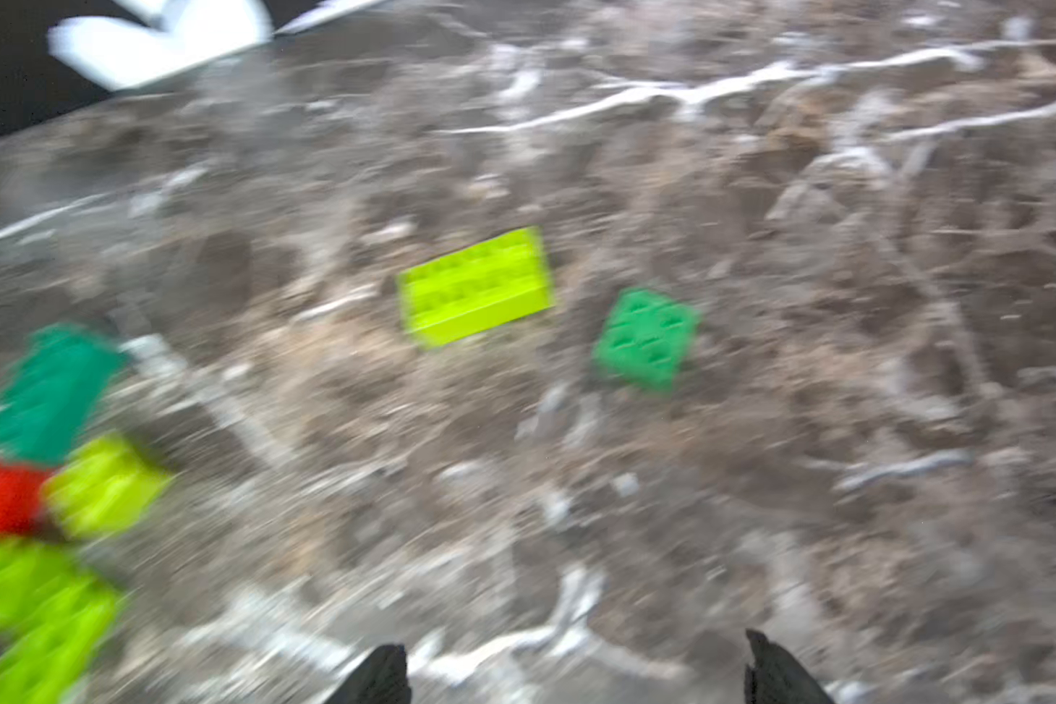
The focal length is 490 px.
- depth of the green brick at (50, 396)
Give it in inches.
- About 9.8 inches.
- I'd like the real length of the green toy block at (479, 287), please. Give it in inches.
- About 2.8 inches.
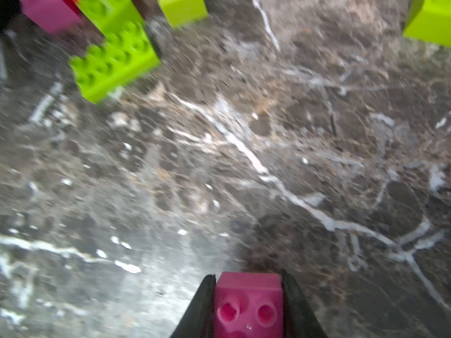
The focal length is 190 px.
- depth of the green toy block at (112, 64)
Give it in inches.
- About 5.7 inches.
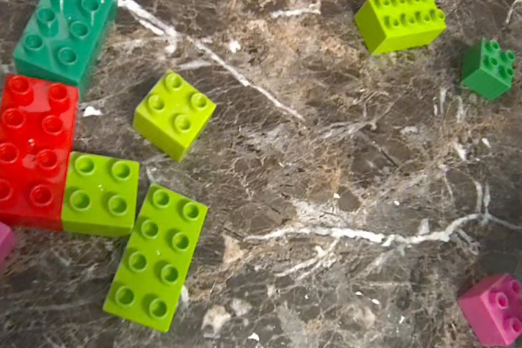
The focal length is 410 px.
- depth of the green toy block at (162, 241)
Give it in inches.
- About 8.0 inches.
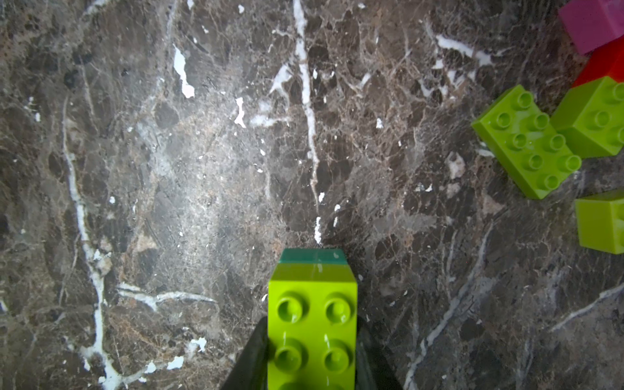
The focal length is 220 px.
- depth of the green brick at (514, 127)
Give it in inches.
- About 5.4 inches.
